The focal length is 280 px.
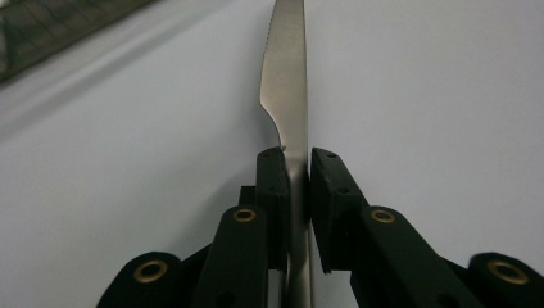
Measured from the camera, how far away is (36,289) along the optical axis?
0.339 ft

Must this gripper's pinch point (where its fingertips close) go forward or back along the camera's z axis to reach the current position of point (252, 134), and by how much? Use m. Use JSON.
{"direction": "forward", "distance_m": 0.023}

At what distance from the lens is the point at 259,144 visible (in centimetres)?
13.5

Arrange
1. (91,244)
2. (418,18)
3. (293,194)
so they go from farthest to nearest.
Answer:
(418,18) > (91,244) > (293,194)

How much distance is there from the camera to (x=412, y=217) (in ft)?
0.40

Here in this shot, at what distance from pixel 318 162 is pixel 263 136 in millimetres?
51

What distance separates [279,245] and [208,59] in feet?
0.39

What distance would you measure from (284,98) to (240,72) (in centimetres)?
5.7

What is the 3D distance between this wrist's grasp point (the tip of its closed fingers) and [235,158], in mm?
32

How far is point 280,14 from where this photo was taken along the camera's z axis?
0.14m

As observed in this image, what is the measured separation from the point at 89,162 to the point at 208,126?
5.6 centimetres

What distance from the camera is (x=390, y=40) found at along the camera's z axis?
0.17 metres

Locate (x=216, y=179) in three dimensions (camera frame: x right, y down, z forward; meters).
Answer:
(-0.025, 0.011, 0.126)

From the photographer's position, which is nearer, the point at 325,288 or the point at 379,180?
the point at 325,288

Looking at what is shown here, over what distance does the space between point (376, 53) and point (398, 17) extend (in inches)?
1.53

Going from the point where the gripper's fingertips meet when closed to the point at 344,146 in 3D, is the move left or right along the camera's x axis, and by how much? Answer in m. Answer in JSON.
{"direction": "right", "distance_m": 0.026}

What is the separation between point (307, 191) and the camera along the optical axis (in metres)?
0.09

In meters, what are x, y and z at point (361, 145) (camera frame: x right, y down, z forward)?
(0.044, -0.004, 0.136)

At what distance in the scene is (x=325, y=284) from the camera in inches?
3.76

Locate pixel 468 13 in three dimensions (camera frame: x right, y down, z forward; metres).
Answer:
(0.131, -0.094, 0.184)

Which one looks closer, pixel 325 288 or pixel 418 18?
pixel 325 288

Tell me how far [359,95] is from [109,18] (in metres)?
0.15

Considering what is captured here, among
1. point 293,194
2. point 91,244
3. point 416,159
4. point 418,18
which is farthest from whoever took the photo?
point 418,18

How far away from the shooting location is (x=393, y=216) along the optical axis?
0.07 meters

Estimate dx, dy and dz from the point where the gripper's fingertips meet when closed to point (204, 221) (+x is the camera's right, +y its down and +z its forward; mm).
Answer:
(-38, 21, 3)

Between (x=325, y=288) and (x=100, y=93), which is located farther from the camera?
(x=100, y=93)

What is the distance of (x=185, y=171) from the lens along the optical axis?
0.416 ft
